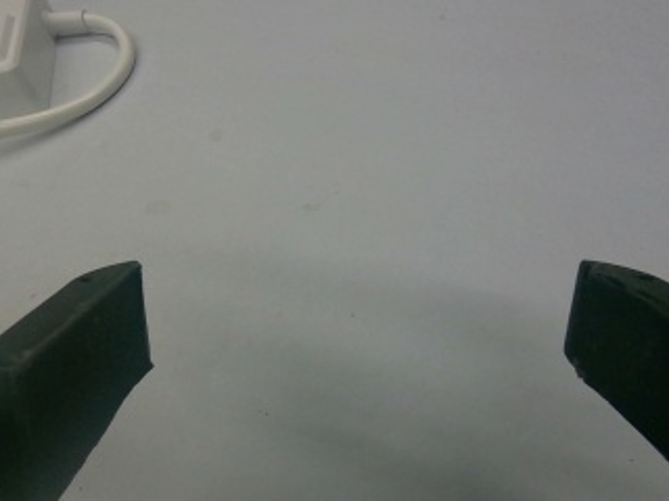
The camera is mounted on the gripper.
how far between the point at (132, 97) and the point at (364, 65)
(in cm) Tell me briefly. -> approx 10.9 cm
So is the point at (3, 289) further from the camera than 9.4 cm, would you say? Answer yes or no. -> Yes
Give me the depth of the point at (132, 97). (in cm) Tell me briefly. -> Close to 20.6 cm.
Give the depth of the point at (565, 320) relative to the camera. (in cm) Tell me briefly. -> The depth is 13.9 cm.
